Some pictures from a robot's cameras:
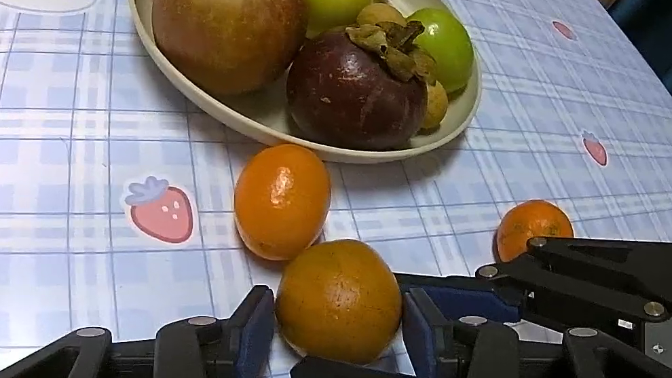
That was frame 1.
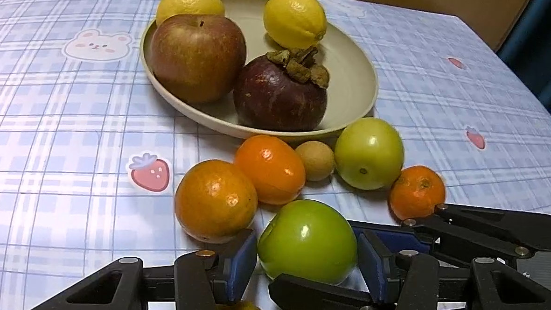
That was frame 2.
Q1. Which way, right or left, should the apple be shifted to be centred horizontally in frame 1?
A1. right

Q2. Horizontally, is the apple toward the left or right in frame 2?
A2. right

